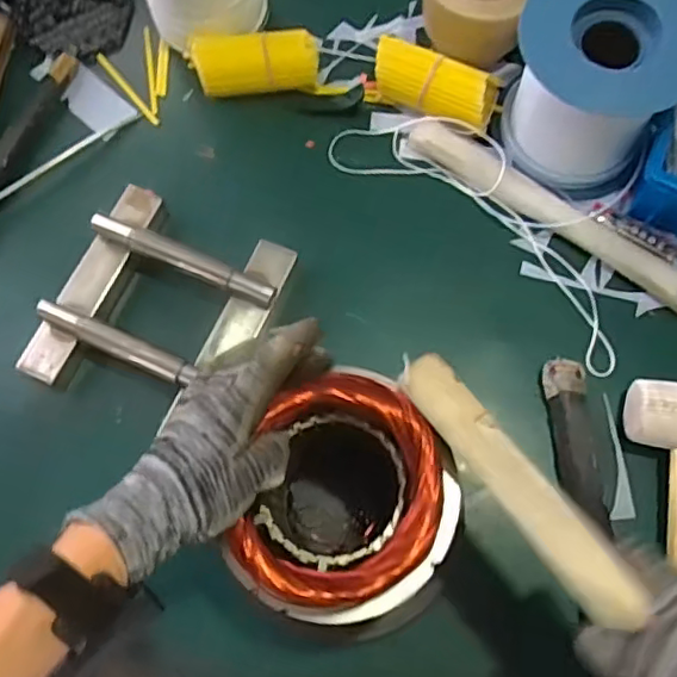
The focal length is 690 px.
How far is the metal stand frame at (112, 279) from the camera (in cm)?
61.0
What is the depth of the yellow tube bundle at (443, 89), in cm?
67.1
